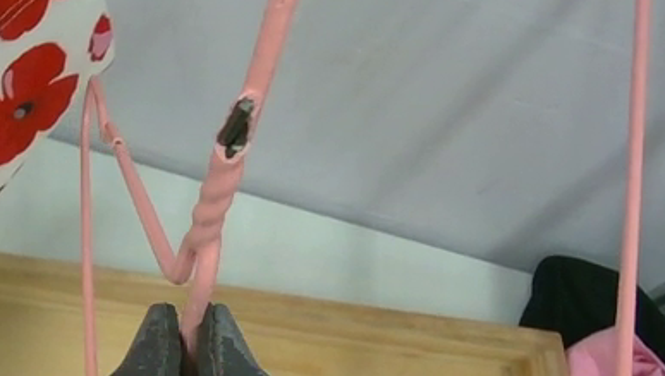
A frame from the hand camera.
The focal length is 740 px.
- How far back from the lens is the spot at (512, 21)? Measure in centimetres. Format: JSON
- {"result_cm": 46.7}
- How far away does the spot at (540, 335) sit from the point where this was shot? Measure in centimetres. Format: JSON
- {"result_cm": 58.7}
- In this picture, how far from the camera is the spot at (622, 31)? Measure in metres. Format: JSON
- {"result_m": 0.471}
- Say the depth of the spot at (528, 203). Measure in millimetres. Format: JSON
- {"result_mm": 613}
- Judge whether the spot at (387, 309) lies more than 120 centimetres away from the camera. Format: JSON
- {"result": false}
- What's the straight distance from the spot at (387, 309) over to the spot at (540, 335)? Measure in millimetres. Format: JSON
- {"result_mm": 121}
